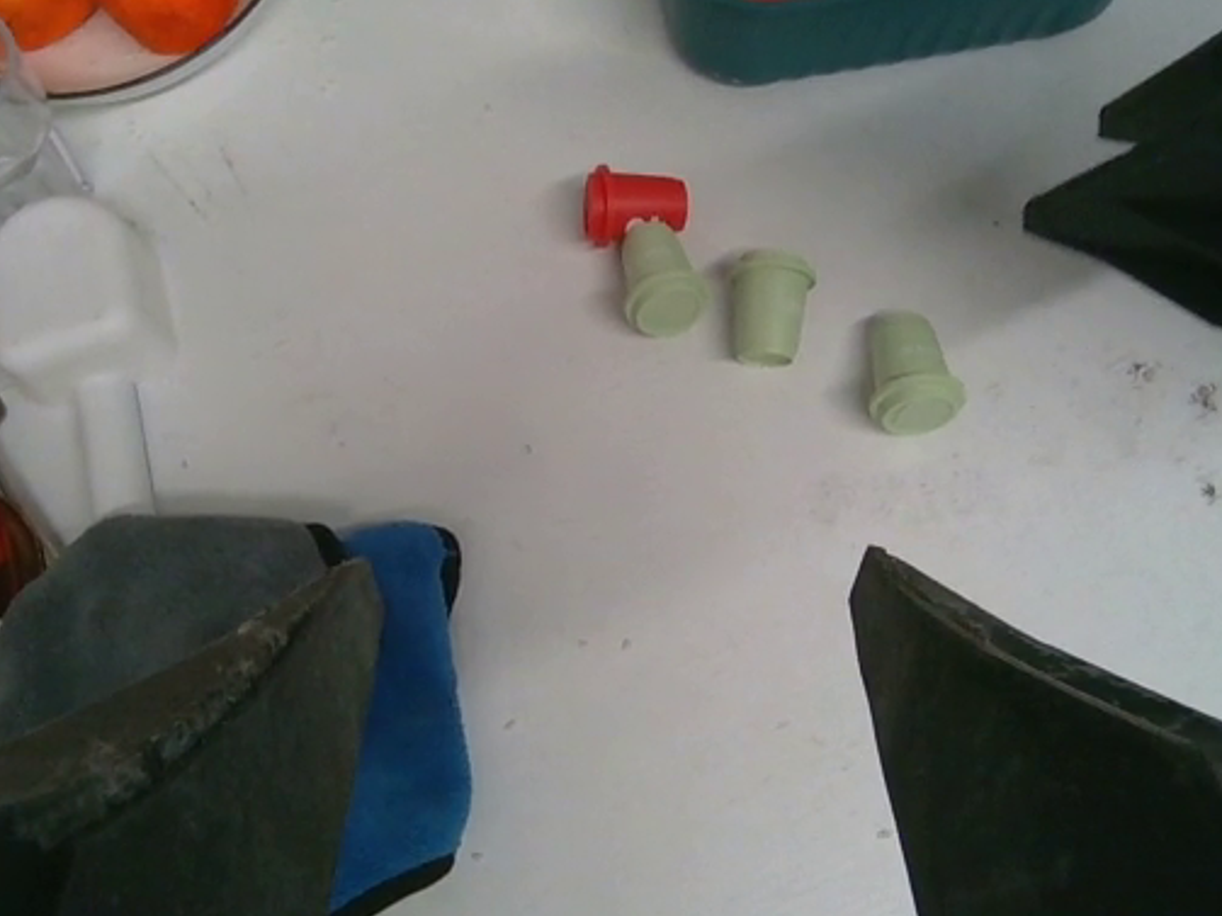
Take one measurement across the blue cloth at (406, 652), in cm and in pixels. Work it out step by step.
Real span ≈ 13.1 cm
Edges: (397, 890), (411, 523)
Span in pixels = √((411 − 397)² + (890 − 523)²) = 367 px
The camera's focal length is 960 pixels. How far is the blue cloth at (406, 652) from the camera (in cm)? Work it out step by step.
Distance = focal length × real span / span in pixels = 960 × 13.1 / 367 = 34.3 cm
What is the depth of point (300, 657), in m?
0.106
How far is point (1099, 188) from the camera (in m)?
0.303
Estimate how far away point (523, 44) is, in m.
0.493
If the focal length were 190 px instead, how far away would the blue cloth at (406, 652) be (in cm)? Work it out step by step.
Distance = focal length × real span / span in pixels = 190 × 13.1 / 367 = 6.8 cm
